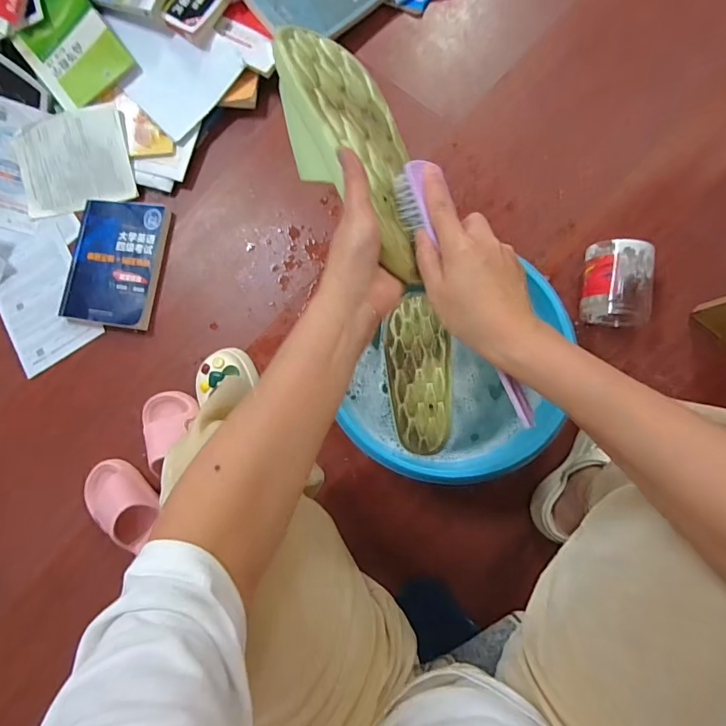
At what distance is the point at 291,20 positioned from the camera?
2.659 feet

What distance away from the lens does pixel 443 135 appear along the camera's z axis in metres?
0.837

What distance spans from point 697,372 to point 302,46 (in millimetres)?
775

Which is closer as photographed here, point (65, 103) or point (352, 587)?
point (352, 587)

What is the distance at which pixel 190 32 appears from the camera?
2.643 feet

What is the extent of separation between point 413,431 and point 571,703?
0.358 m

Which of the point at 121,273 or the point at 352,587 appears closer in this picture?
the point at 352,587

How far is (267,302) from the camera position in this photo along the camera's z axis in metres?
0.830

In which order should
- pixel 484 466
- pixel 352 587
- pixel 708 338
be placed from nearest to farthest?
pixel 352 587
pixel 484 466
pixel 708 338

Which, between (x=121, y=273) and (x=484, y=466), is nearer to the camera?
(x=484, y=466)

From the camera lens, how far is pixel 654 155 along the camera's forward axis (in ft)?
2.640

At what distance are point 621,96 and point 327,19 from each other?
589 mm

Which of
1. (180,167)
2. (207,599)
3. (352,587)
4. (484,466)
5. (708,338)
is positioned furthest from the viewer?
(180,167)

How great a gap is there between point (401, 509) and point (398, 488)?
3.5cm

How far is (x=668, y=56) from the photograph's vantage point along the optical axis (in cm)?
85.5

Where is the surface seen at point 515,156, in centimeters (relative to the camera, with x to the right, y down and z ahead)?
(28.7, -39.4, 82.8)

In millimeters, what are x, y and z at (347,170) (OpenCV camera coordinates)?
(-13, -152, 336)

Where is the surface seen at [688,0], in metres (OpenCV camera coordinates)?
(0.643, -0.720, 0.865)

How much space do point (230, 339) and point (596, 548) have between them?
0.663 m

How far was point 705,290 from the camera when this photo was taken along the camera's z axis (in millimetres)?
761

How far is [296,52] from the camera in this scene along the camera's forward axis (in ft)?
1.181

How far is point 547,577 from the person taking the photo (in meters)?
0.492

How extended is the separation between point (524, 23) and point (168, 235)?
2.734 feet
